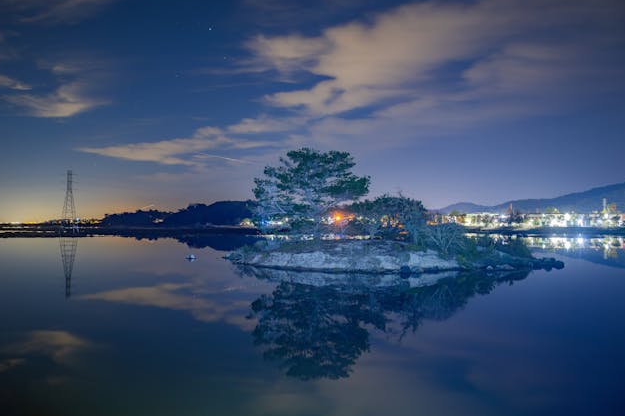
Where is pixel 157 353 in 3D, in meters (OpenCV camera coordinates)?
(-5.93, 5.57, 17.78)

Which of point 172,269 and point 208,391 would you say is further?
point 172,269

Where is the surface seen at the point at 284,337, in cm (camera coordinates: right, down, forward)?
(-122, 559, 2025)

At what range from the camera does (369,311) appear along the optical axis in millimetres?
25876

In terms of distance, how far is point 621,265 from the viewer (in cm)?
5260

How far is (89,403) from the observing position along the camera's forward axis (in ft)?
41.9

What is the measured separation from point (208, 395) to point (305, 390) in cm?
286

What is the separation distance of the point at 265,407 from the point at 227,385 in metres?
2.11

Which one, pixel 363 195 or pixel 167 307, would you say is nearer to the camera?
pixel 167 307

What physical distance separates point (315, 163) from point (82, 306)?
105ft

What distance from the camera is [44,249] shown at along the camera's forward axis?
2923 inches

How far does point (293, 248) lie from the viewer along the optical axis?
53.4 meters

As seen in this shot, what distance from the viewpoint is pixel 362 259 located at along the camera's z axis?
4740 centimetres

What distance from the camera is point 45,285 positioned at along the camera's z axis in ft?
115

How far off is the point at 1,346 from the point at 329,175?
3992 cm

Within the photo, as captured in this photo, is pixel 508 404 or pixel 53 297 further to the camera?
pixel 53 297

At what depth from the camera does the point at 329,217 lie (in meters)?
58.4

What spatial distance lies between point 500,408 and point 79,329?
58.5 ft

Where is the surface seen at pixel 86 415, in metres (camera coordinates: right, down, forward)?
(-5.83, 5.35, 11.98)

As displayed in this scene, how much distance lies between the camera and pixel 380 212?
6112 cm

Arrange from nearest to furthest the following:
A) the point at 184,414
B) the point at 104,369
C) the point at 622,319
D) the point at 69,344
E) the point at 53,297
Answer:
the point at 184,414 < the point at 104,369 < the point at 69,344 < the point at 622,319 < the point at 53,297

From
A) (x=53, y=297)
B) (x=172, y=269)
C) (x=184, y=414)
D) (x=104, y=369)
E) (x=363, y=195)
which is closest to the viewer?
(x=184, y=414)

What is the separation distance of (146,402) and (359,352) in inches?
328
